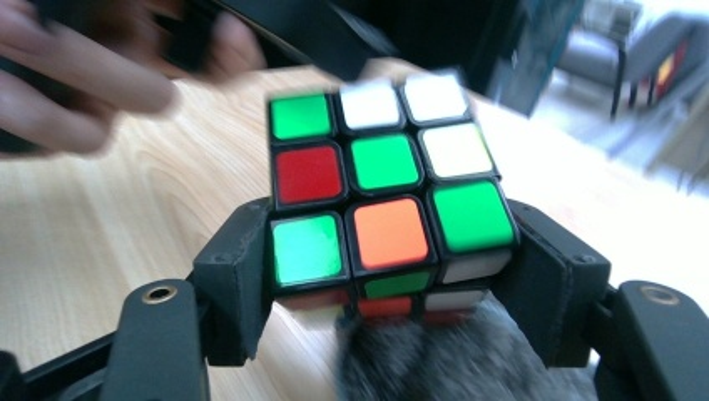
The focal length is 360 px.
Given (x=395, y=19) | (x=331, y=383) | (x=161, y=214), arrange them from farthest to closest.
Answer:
1. (x=395, y=19)
2. (x=161, y=214)
3. (x=331, y=383)

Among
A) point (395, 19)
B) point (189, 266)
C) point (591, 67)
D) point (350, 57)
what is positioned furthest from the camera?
point (591, 67)

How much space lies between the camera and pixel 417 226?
0.265ft

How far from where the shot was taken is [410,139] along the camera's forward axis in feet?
0.30

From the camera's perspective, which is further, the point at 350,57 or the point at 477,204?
the point at 350,57

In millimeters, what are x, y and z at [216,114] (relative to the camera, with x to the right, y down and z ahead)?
(-142, -89, 375)

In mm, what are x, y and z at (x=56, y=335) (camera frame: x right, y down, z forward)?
(-141, 64, 171)

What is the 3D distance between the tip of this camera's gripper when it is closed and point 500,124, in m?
0.43

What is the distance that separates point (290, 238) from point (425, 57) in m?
1.39

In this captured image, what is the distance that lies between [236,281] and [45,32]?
103 mm

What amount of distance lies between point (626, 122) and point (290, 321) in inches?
118.28

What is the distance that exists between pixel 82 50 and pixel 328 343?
16.1 cm

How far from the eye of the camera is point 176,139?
323 mm

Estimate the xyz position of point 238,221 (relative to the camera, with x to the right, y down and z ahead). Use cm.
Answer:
(-2.7, 0.5, 8.4)

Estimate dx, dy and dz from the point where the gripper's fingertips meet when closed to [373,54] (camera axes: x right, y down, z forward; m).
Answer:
(-0.001, -0.060, 0.021)

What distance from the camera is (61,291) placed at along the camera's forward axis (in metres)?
0.19

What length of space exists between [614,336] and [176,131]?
0.35 meters

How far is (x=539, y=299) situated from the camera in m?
0.08

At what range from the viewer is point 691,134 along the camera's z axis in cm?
118.5

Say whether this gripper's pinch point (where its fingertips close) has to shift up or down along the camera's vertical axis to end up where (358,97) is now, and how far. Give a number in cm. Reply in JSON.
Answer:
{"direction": "up", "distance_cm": 3.5}

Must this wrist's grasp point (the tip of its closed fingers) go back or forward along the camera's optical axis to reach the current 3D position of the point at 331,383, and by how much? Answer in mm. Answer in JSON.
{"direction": "forward", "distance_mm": 60}

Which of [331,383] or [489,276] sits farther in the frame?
[331,383]

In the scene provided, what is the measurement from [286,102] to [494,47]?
136.8 centimetres

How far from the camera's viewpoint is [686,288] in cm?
27.5

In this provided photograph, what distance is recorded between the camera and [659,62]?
244.8cm

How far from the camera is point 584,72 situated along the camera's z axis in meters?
2.46

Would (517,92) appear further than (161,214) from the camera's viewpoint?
Yes
